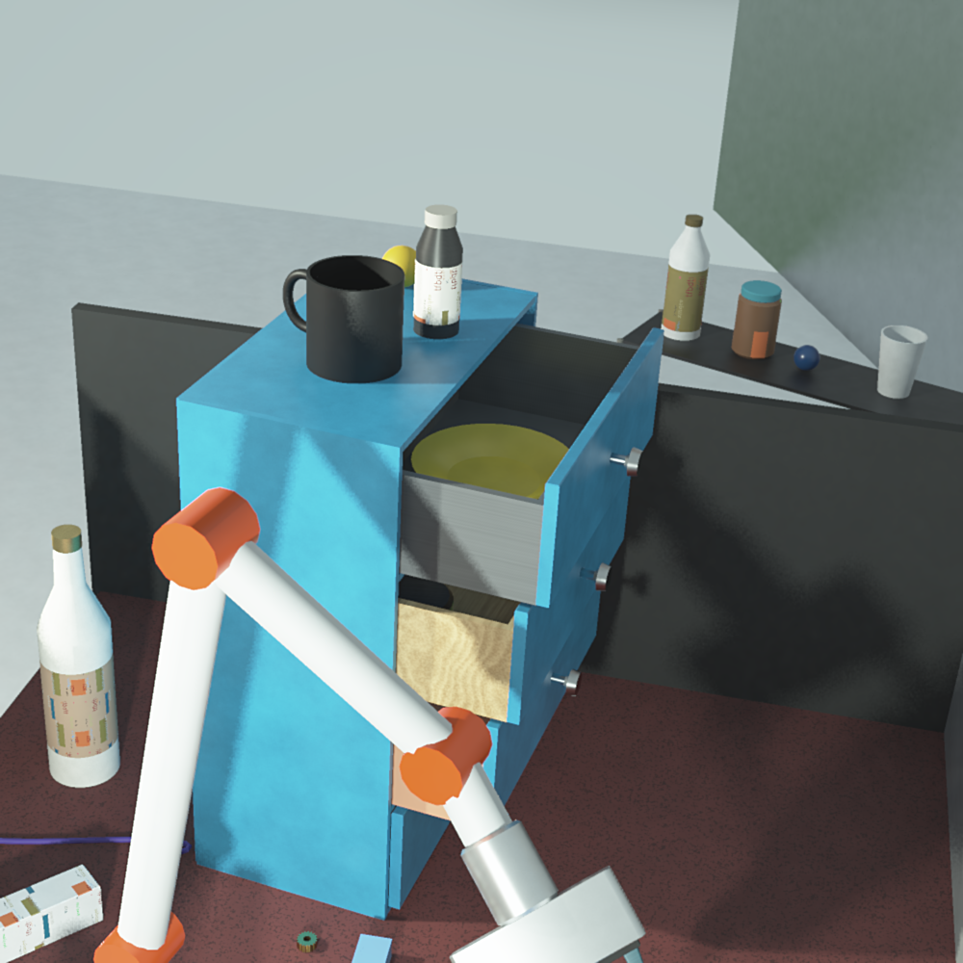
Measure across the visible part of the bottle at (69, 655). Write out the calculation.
True span: about 7.4 cm
Edges: (40, 658), (112, 652)
Span in the image = sqrt((112 - 40)^2 + (658 - 652)^2) = 72 px
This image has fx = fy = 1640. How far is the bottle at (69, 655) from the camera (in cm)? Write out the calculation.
Depth = focal length * true span / span in the image = 1640 * 7.4 / 72 = 168.6 cm
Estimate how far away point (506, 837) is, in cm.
125.7
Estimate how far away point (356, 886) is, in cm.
162.7
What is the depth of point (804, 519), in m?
1.863
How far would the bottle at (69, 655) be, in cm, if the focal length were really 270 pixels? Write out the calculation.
Depth = focal length * true span / span in the image = 270 * 7.4 / 72 = 27.8 cm
